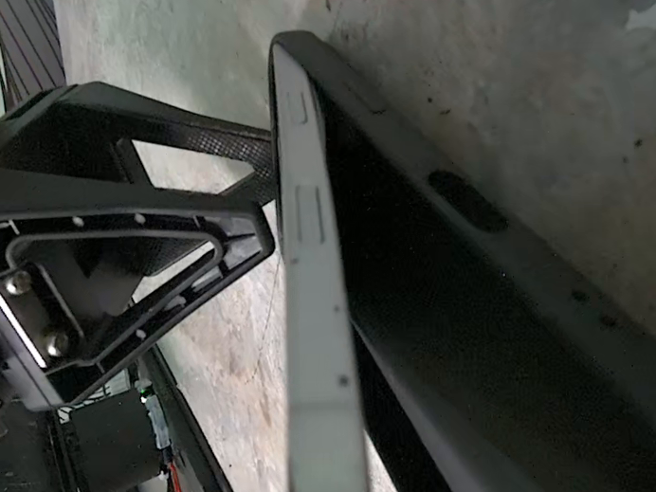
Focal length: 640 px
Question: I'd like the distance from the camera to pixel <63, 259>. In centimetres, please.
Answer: 17.8 cm

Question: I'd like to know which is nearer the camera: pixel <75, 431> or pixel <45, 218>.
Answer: Pixel <45, 218>

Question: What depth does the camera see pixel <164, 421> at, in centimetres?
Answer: 44.8 cm

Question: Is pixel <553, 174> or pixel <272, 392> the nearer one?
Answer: Pixel <553, 174>

